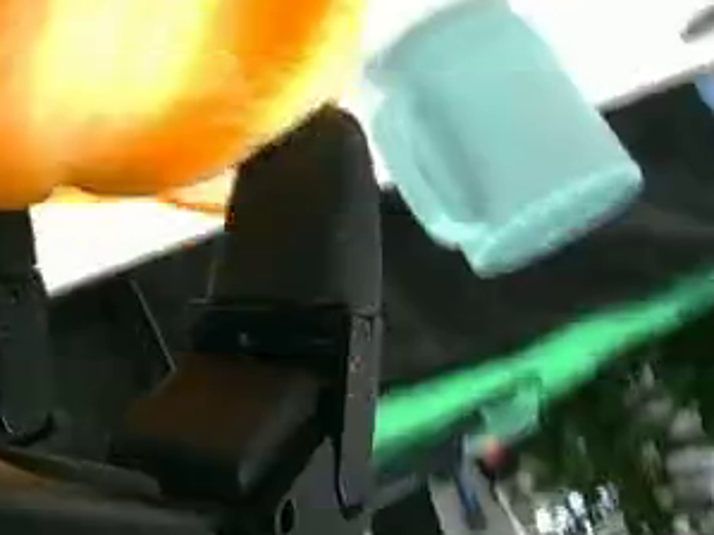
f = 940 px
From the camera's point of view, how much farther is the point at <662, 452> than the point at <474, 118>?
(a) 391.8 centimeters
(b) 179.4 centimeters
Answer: (a)
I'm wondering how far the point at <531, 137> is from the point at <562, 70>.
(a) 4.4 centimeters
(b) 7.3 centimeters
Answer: (a)
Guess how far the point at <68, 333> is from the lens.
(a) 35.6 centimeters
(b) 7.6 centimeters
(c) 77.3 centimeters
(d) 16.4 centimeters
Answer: (c)
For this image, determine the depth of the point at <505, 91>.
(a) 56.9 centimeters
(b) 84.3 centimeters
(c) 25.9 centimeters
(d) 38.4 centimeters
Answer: (d)
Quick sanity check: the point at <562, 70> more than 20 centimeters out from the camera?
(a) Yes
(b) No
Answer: (a)
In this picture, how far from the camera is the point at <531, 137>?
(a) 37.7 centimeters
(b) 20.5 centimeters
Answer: (a)
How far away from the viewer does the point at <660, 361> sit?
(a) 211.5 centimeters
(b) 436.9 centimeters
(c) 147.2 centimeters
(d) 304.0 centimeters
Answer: (b)
